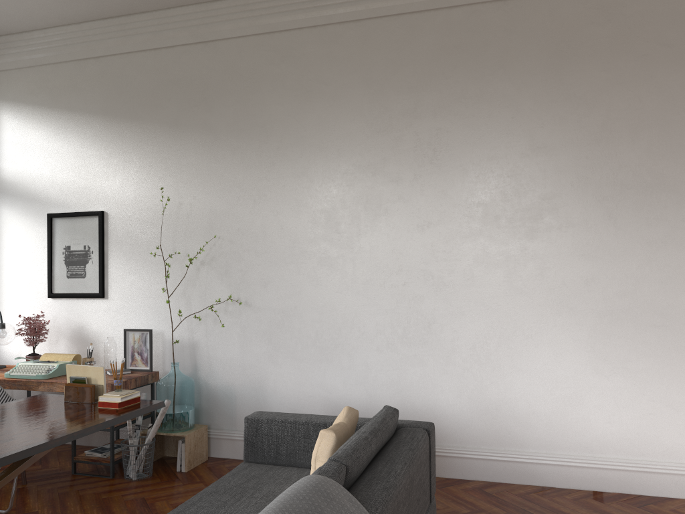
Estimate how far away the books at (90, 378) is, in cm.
400.2
